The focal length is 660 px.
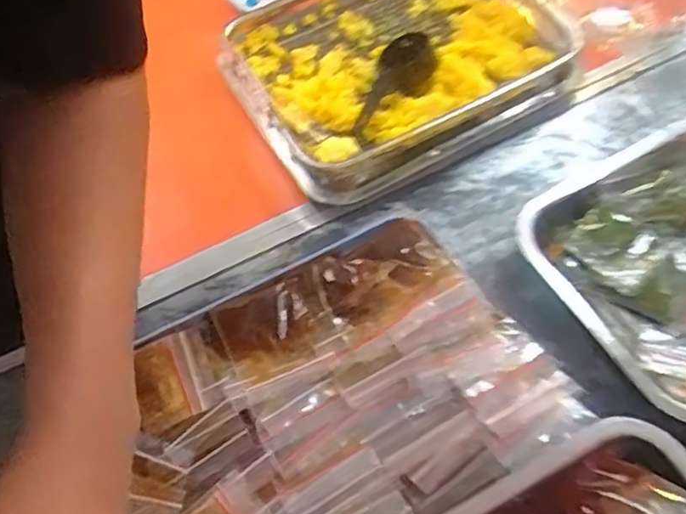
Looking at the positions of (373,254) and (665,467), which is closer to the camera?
(665,467)

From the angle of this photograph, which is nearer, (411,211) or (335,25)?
(411,211)

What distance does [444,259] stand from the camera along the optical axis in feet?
1.711

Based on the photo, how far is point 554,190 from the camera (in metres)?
0.592

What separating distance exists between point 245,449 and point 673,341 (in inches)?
12.91

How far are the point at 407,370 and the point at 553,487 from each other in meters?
0.117

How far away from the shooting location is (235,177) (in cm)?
61.1

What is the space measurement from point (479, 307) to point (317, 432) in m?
0.147

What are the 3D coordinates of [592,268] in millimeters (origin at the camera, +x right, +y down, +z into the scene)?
(196, 8, 536)

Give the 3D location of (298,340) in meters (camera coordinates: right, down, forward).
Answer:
(-0.034, 0.062, 0.504)

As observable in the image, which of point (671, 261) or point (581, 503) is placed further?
point (671, 261)

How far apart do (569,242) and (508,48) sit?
204mm

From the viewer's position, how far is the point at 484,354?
1.584 ft

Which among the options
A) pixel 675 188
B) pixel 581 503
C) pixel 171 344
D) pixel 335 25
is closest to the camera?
pixel 581 503

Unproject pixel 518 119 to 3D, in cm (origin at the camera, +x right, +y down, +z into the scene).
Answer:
(16.9, -13.4, 64.3)

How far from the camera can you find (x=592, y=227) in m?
0.555

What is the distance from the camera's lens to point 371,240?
0.555 metres

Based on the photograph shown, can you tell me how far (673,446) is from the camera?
451 mm

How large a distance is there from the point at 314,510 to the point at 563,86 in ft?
1.467

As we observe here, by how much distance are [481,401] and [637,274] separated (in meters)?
0.167

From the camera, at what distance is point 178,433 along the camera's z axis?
1.535 feet

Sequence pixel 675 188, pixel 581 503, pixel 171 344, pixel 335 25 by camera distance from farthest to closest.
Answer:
1. pixel 335 25
2. pixel 675 188
3. pixel 171 344
4. pixel 581 503

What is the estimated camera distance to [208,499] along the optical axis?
0.442m
